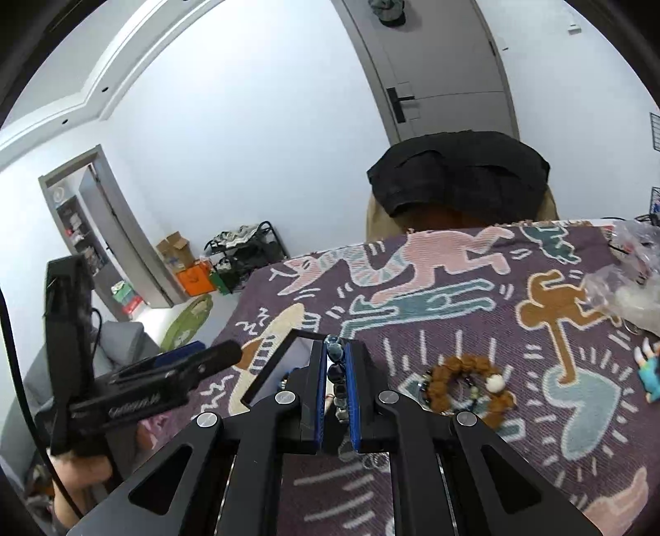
1. What's the camera depth reading for the spot at pixel column 338, row 192?
[1] 89 cm
[2] 168 cm
2
2. The spot at pixel column 122, row 257 is how far from the camera?
[1] 224 cm
[2] 333 cm
1
3. Give me the depth of the spot at pixel column 238, row 196.
[1] 337 cm
[2] 182 cm
2
4. What distance separates the spot at pixel column 529, row 284 from the camera?
[1] 18 cm
[2] 29 cm
2
